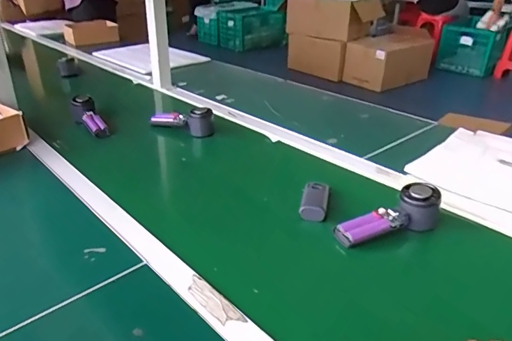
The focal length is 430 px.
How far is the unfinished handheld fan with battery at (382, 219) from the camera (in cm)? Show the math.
Endpoints: (334, 227), (440, 204)
Actual span ≈ 16.0 cm
Span in the image = sqrt((440 - 334)^2 + (227 - 204)^2) = 108 px
Distance = focal length * actual span / span in the image = 430 * 16.0 / 108 = 63.7 cm
